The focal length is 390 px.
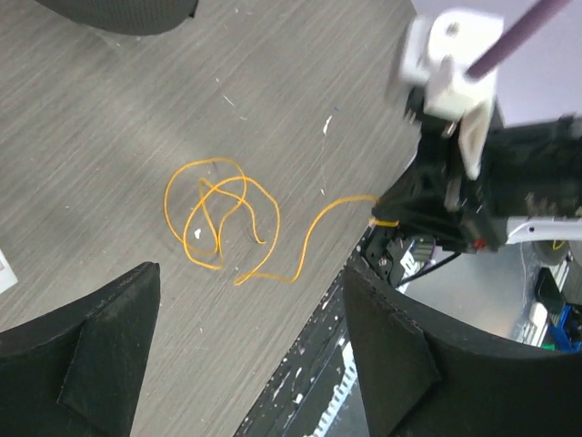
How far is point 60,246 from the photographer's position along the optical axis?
1.102ft

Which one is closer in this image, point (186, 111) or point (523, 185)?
point (523, 185)

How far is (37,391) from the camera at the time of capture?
0.06 metres

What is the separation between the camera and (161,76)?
392 millimetres

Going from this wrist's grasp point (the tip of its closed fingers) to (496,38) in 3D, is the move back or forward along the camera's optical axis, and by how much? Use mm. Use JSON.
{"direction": "forward", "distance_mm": 36}

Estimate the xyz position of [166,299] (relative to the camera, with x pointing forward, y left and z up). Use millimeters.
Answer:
(397, 129, -83)

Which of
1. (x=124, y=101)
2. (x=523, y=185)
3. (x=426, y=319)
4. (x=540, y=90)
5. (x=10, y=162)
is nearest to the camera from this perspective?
(x=426, y=319)

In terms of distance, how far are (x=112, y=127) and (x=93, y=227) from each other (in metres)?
0.10

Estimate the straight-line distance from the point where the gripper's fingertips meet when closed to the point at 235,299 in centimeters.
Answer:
31.1

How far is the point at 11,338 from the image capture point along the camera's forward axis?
0.230 ft

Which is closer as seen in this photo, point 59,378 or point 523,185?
point 59,378

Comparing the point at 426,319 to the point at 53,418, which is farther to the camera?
the point at 426,319

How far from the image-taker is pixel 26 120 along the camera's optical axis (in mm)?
319

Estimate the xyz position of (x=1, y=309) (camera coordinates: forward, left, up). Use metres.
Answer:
(0.308, 0.245, -0.076)

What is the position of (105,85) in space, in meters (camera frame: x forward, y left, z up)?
(0.359, 0.177, 0.127)

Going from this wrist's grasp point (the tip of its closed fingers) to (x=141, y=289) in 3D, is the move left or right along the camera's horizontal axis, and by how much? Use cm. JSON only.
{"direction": "left", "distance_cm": 3.1}

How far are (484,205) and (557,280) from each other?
0.91 metres

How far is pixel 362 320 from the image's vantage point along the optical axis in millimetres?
121

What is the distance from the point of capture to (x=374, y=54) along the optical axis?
58.9 cm

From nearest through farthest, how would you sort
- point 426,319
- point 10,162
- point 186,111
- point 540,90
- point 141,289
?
1. point 426,319
2. point 141,289
3. point 10,162
4. point 186,111
5. point 540,90

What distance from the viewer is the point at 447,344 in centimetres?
7.1

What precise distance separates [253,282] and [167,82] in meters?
0.24

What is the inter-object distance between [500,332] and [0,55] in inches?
35.71

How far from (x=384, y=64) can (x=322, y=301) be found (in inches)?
14.29

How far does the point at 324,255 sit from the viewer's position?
52.9cm

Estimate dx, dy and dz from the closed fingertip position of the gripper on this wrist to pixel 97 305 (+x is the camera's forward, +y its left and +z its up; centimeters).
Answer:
(-5.7, 3.1, -0.2)

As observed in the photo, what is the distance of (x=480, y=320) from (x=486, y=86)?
693 millimetres
